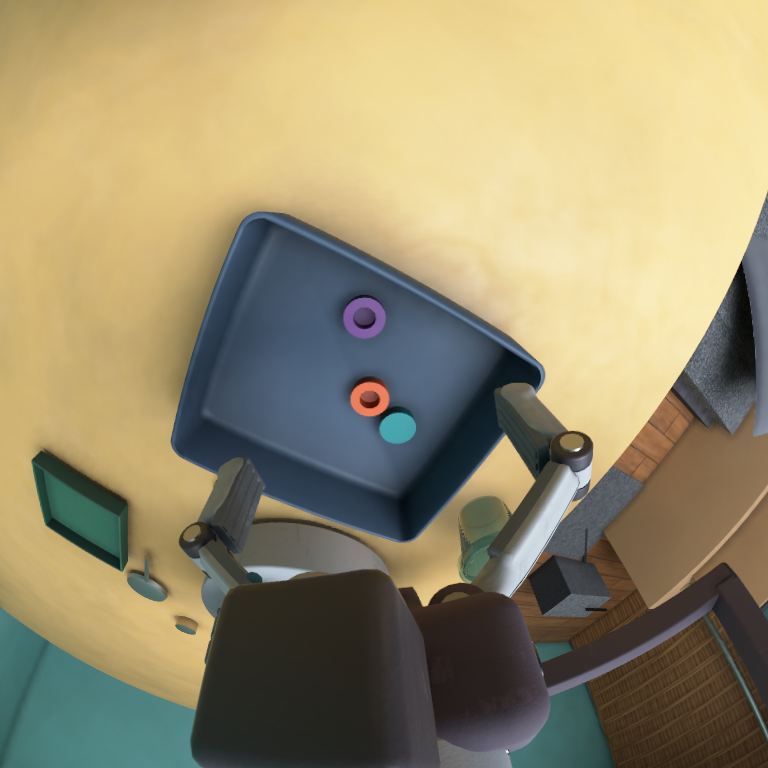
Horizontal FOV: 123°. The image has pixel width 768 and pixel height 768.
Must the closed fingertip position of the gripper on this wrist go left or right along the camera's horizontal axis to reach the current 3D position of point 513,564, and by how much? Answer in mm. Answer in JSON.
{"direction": "right", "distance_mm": 31}

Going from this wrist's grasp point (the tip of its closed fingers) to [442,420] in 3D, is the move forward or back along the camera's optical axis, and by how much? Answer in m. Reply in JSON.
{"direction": "forward", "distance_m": 0.096}

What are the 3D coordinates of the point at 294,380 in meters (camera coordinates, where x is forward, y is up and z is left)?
(0.206, 0.002, 0.053)

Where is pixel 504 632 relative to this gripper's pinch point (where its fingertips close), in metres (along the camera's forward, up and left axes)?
(-0.086, -0.016, -0.022)

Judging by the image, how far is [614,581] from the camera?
1989 millimetres

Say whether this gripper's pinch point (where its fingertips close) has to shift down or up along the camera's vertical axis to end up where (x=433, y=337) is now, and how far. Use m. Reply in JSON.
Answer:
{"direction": "up", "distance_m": 0.047}

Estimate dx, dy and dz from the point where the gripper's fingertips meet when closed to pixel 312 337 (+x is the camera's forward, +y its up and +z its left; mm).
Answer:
(68, 46, 35)

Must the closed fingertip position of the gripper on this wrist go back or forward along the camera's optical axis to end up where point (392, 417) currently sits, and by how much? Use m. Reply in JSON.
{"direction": "forward", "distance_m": 0.082}

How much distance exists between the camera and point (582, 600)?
4.963 ft

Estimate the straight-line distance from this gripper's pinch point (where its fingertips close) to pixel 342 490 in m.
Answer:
0.113

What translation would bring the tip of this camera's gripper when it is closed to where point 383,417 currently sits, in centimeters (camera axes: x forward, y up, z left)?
(8.5, 0.1, -0.4)

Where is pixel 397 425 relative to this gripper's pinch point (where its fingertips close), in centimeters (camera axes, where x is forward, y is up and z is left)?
(8.5, -0.4, -1.3)

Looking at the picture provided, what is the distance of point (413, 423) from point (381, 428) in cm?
1.9

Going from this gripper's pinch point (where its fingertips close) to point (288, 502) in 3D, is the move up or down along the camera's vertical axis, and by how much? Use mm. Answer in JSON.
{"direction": "down", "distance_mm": 48}

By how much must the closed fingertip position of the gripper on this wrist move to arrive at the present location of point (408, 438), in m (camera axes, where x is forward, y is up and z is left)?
(0.089, -0.013, -0.019)

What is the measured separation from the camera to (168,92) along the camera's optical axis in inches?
5.16

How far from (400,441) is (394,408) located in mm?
21

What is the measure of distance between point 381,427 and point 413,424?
0.019 metres

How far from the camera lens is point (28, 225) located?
14.9 centimetres

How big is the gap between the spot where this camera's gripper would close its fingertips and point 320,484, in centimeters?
10.9
